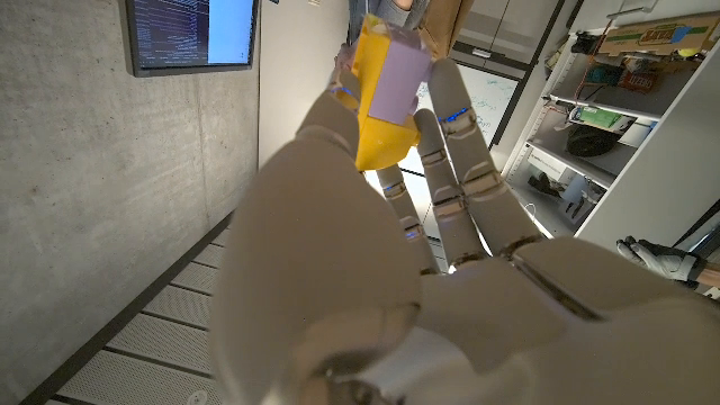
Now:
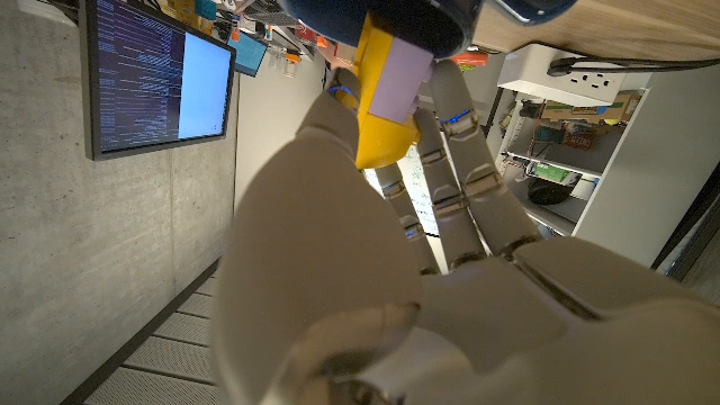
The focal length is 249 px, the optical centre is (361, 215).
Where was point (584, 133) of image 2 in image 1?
[647, 72]
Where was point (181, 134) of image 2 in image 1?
[211, 59]
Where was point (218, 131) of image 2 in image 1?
[245, 60]
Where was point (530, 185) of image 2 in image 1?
[571, 133]
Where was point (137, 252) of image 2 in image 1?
[174, 185]
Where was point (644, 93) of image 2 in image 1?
out of view
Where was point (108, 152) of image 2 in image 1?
[147, 69]
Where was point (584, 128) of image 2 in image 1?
[649, 65]
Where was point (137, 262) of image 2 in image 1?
[175, 194]
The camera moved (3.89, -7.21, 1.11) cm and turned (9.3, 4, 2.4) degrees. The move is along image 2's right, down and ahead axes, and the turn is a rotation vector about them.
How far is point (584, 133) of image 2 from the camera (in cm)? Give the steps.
Match in image 1: (647, 72)
Lens distortion: small, but non-square pixels can throw off triangulation
Depth by eye ≈ 157.1 cm
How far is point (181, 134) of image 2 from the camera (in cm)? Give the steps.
Match in image 1: (211, 59)
Lens distortion: small, but non-square pixels can throw off triangulation
Depth by eye ≈ 92.0 cm
